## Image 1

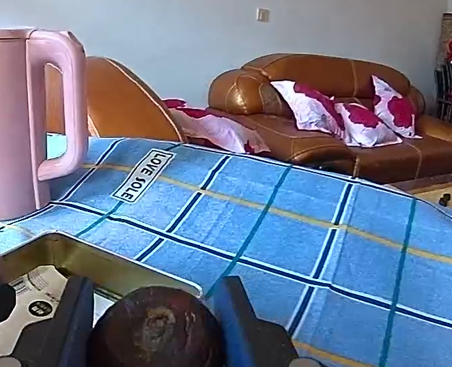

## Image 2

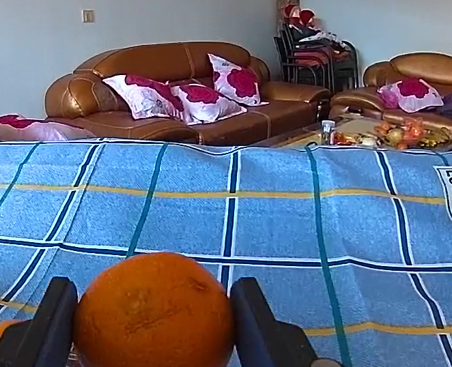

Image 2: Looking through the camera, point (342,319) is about 26.3 centimeters away.
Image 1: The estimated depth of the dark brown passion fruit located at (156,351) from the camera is 9.6 centimeters.
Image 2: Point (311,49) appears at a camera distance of 378.2 centimeters.
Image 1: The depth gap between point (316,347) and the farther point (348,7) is 281.2 centimeters.
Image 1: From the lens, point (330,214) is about 43.8 centimeters away.
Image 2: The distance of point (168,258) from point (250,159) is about 31.4 centimeters.
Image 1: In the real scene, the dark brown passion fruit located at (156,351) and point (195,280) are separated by 26.9 centimeters, point to point.
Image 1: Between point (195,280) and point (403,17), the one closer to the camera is point (195,280).
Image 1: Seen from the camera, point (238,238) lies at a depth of 41.8 centimeters.
